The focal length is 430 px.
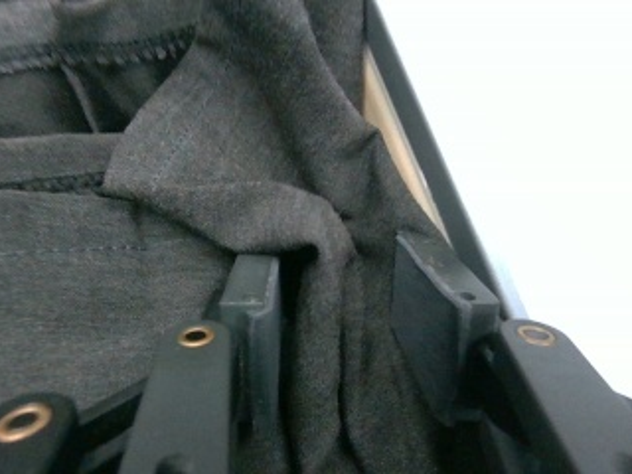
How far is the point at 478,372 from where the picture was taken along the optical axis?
0.08 meters

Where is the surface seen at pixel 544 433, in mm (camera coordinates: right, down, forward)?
(29, 25, 55)

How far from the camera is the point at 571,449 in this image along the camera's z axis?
4.9 centimetres

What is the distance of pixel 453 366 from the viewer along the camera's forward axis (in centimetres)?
8.0

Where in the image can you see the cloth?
(182, 186)

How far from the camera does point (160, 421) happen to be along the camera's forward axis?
2.11 inches

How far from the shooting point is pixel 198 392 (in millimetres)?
59

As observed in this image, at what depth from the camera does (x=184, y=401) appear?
57 mm

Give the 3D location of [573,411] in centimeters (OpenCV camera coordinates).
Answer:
(3.3, 2.2, 5.5)

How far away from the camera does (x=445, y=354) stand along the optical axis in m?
0.08

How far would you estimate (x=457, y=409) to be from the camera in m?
0.08
